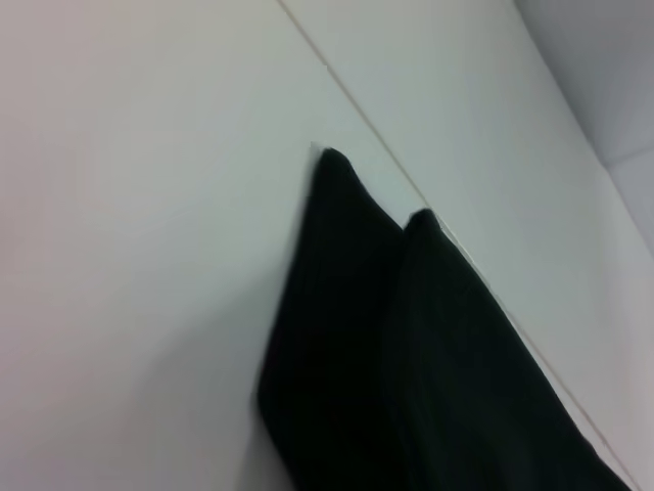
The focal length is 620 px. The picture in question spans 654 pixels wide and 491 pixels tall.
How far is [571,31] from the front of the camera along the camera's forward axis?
827mm

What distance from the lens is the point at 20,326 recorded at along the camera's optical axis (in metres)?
0.14

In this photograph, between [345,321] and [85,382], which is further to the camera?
[345,321]

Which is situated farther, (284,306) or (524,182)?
(524,182)

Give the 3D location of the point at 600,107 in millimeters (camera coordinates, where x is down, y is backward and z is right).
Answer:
(-200, -890, 396)

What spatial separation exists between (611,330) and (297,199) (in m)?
0.48

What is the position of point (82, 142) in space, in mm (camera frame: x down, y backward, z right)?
(-29, -172, -65)

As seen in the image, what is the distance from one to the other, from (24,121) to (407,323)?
168mm

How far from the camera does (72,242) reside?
15.8cm

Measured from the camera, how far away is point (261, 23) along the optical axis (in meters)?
0.28

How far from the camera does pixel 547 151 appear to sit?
672 millimetres

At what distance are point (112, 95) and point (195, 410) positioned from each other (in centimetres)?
9.6

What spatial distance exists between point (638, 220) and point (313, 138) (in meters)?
0.89

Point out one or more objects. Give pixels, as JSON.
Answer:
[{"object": "shirt", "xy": [410, 357]}]

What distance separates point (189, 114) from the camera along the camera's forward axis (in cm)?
21.4

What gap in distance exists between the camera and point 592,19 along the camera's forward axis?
0.81 metres

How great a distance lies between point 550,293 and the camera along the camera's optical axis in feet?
1.61

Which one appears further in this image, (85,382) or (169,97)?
(169,97)
